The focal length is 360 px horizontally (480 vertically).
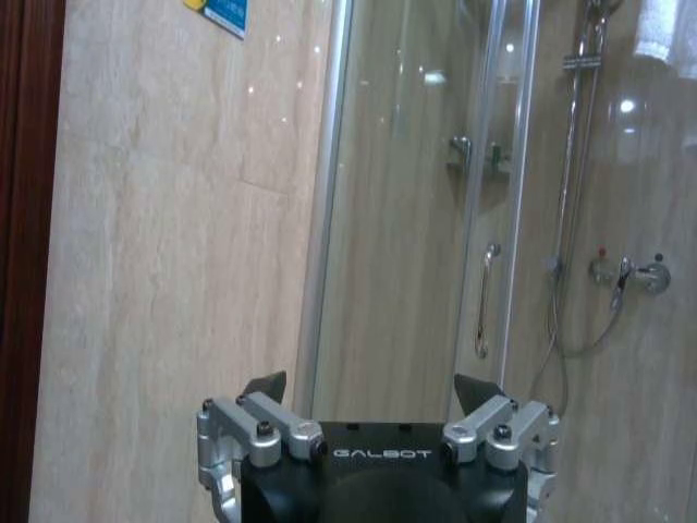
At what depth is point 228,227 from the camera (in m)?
0.692

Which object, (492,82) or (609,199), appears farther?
(609,199)

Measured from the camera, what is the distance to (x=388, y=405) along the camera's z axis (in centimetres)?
72.1

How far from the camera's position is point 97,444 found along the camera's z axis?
0.549m

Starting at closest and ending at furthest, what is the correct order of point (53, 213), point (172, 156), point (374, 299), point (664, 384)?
point (53, 213) < point (172, 156) < point (374, 299) < point (664, 384)

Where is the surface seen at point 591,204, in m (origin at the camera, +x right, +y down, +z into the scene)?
(0.828, -0.154, 1.256)

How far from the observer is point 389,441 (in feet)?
0.409

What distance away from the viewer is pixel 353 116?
0.837 m

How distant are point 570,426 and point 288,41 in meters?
1.283

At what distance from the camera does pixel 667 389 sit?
3.582 ft

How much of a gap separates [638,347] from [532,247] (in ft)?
1.350

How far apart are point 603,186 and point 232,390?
129.4 cm

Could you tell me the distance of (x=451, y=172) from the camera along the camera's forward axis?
0.669 metres

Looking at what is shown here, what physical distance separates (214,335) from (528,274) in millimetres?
1164

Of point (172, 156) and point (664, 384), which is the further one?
point (664, 384)

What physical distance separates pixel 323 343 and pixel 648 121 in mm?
1193

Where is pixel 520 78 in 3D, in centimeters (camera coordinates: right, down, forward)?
(27.9, -23.9, 61.2)

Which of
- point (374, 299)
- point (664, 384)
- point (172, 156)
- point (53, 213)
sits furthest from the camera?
point (664, 384)

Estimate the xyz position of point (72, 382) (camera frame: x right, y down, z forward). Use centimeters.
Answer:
(-43.3, 13.7, 51.8)

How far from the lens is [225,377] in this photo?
0.717 m

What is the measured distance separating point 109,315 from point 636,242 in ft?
4.775

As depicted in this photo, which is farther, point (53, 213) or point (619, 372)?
point (619, 372)

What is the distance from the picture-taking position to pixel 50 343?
1.625 ft
